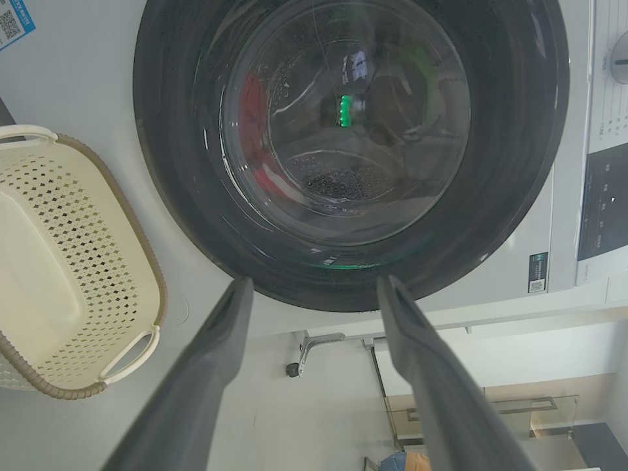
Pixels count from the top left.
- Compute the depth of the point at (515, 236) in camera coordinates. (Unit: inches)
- It's roughly 17.1 inches from the lens.
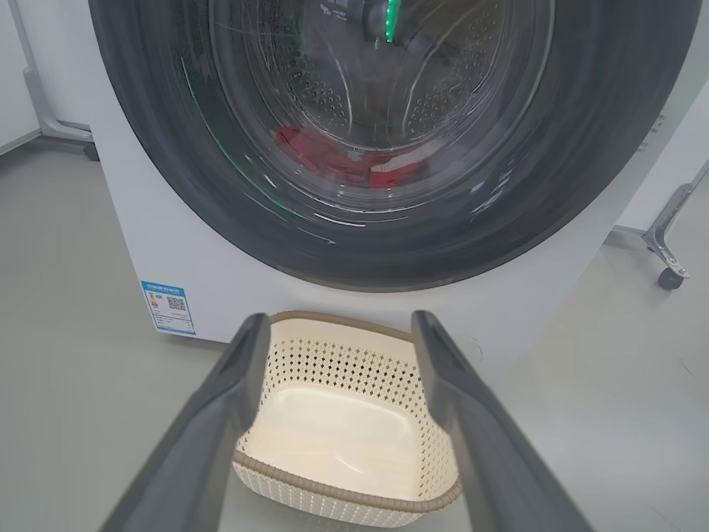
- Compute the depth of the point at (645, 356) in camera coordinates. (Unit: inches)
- It's roughly 29.7 inches from the lens.
